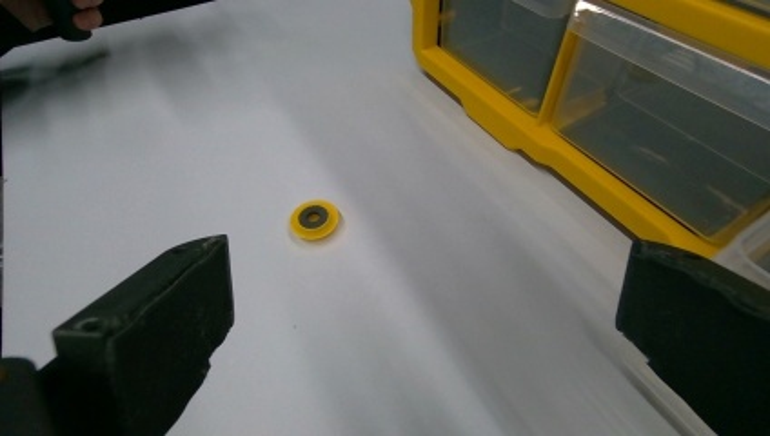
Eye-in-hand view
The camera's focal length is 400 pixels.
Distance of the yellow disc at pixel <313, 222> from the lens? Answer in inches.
Around 9.4 inches.
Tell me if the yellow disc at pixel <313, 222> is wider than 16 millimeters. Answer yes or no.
Yes.
